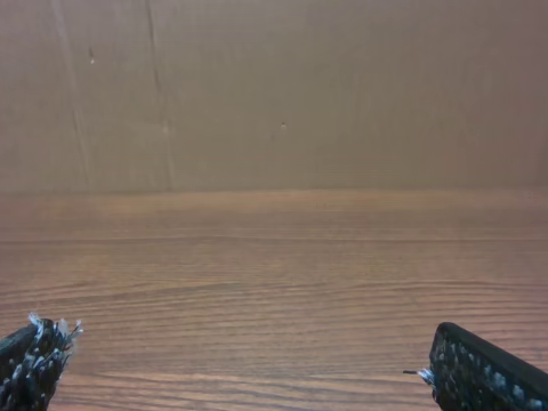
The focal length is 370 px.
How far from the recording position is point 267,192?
2.032 ft

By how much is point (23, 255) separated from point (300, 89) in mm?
449

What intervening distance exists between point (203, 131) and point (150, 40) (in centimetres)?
15.4

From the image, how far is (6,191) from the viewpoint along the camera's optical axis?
0.634m

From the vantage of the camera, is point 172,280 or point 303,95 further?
point 303,95

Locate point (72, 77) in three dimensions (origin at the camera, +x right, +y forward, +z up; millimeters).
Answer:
(-313, 554, 200)

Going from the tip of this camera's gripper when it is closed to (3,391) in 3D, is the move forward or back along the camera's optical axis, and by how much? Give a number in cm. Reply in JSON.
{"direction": "back", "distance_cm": 2.5}

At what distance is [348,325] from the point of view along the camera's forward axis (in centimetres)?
34.6

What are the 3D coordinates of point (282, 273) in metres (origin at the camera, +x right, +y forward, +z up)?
(0.009, 0.419, -0.076)

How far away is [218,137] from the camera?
0.597m

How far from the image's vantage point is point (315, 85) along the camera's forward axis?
56.3 cm

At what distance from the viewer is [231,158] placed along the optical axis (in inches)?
24.05

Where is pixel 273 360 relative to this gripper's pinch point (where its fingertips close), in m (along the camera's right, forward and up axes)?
(0.005, 0.217, -0.095)

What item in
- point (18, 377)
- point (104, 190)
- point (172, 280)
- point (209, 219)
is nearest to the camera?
point (18, 377)

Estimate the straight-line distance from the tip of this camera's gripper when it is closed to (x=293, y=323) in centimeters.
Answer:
26.7

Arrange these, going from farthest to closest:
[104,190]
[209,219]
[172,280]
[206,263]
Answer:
[104,190] > [209,219] > [206,263] > [172,280]

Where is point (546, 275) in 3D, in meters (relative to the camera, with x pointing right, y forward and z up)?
(0.290, 0.410, -0.075)

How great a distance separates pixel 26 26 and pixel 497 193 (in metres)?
0.761

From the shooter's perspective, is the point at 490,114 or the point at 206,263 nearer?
the point at 206,263

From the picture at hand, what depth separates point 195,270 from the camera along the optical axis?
1.402 ft

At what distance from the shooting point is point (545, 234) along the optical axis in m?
0.485

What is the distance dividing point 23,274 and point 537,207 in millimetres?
696

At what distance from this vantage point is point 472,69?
0.554m

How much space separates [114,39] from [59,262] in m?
0.331

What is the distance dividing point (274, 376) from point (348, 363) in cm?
6.2

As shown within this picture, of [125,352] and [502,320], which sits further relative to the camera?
[502,320]

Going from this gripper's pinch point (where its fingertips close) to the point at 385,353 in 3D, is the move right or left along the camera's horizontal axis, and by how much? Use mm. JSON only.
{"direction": "right", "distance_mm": 99}
